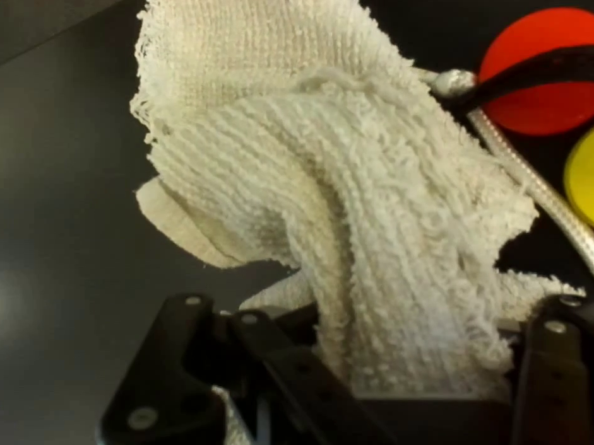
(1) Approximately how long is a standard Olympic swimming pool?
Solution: 50 metres
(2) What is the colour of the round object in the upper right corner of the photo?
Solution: Bright red
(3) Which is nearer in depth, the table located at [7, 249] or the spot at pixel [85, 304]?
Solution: spot at pixel [85, 304]
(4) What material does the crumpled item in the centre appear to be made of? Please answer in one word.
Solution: Fabric
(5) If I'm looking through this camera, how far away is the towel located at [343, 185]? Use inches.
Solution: 5.3
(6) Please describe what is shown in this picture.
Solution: A black robotic gripper is positioned at a crumpled, off-white cloth on a dark surface, with a braided cable and red and yellow round objects to the right.
